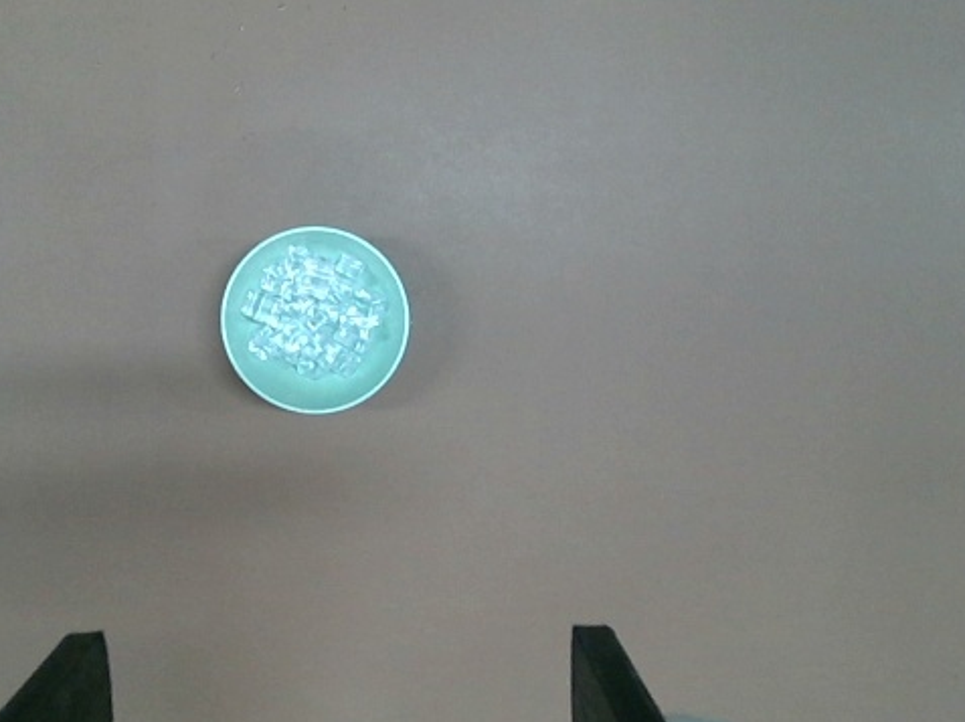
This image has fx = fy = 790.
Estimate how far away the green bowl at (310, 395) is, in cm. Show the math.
Physical span ≈ 13.7 cm
Edge pixels: (221, 320), (409, 320)
Apparent span = 409 - 221 = 188 px
Depth = focal length × physical span / apparent span = 790 × 13.7 / 188 = 57.6 cm
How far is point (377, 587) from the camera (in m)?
0.646
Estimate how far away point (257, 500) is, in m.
0.630
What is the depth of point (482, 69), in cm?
59.5
